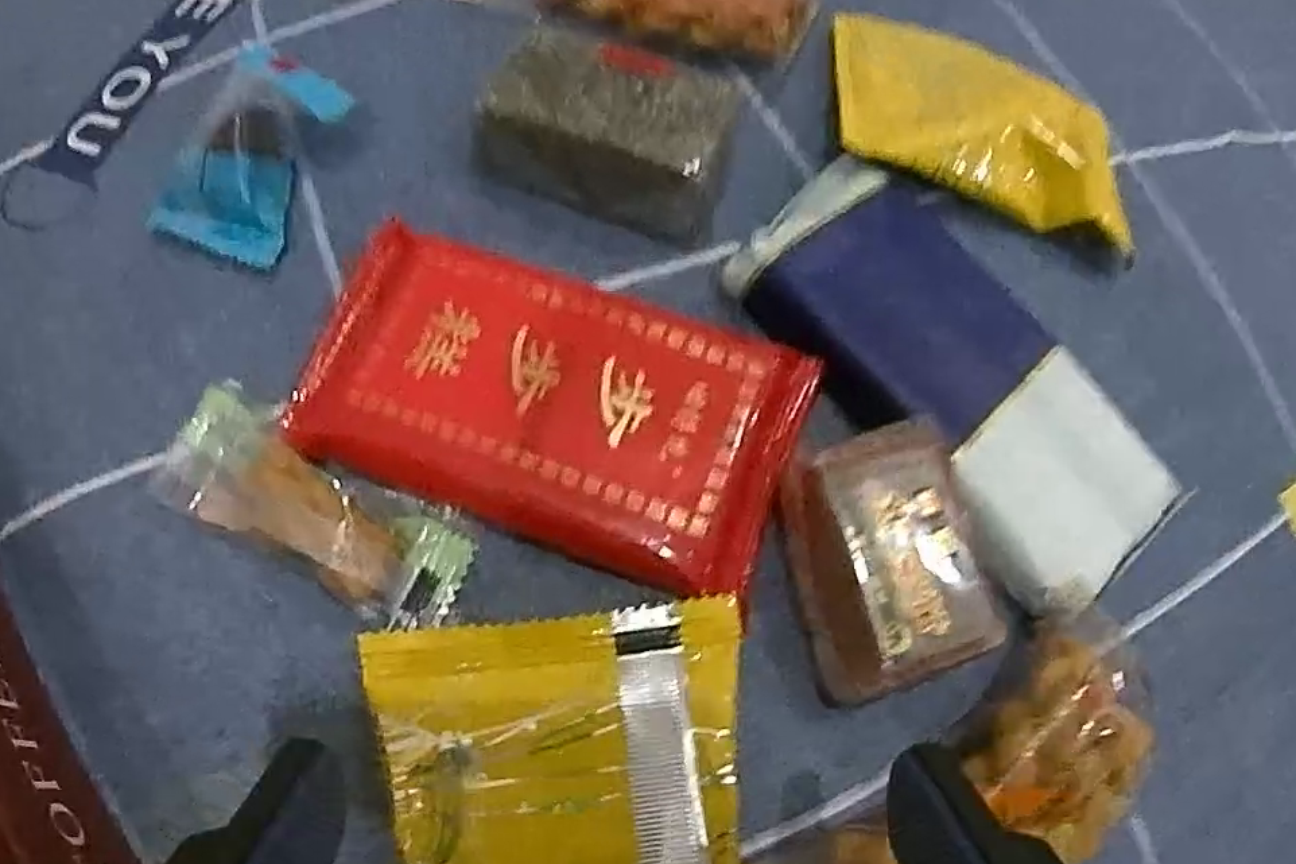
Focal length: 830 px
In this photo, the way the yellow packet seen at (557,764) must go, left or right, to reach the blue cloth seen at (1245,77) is right.
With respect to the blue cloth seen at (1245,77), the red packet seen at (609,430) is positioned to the left in the frame.
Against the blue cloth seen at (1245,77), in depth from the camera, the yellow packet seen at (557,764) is closer.
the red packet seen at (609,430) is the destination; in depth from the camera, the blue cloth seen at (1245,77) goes closer
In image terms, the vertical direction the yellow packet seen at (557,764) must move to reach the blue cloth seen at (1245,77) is up.
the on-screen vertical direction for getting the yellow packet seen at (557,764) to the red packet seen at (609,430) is up
